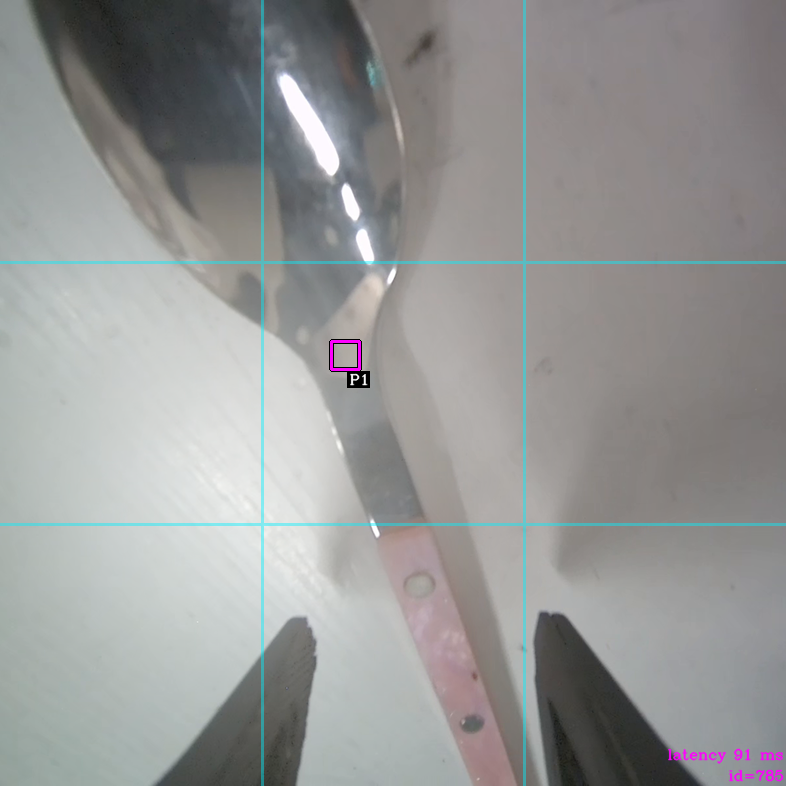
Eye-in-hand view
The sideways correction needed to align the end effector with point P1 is 1.5 cm left.
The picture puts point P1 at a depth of 7.7 cm.
